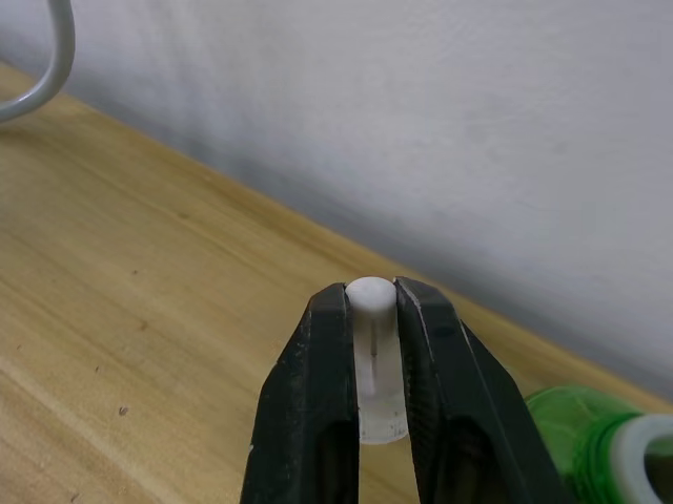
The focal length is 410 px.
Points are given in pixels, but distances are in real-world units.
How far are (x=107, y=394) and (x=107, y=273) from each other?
43 mm

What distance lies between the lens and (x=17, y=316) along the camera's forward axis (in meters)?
0.126

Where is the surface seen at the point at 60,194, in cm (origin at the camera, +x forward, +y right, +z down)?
(15.7, -10.8, -2.2)

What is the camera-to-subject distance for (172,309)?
0.437 ft

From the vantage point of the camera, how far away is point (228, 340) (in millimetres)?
128

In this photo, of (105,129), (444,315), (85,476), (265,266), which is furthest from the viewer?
(105,129)

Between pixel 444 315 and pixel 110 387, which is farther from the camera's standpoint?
pixel 110 387

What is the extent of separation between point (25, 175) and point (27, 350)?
0.079 meters

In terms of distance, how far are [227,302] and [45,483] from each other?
6.5 centimetres

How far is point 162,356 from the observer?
123 mm

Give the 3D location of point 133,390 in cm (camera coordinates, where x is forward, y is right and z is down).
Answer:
(11.6, -5.9, 4.0)

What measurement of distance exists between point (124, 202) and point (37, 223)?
0.100 ft

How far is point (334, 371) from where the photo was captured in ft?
0.209

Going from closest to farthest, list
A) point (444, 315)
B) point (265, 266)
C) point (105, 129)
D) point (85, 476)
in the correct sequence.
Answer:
point (444, 315) → point (85, 476) → point (265, 266) → point (105, 129)

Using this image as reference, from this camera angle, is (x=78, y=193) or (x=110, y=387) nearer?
(x=110, y=387)

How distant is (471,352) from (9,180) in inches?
7.19

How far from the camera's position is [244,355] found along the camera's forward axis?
12.6 centimetres

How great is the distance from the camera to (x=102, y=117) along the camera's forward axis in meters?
0.189

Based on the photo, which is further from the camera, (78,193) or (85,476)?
(78,193)

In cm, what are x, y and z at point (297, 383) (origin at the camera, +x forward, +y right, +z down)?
(6.2, -0.6, 2.0)

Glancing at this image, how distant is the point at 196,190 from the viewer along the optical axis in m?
0.166

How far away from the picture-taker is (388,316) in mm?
92
